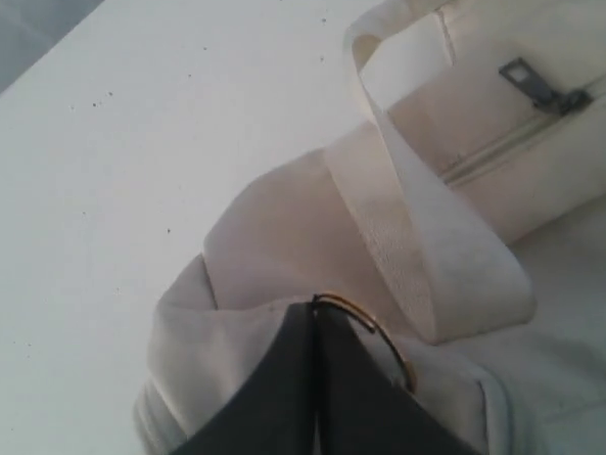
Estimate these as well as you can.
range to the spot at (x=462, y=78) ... 226 millimeters.
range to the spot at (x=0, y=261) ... 414 millimeters.
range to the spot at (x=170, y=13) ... 388 millimeters.
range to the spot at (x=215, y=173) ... 349 millimeters.
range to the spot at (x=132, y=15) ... 403 millimeters.
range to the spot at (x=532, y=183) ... 211 millimeters.
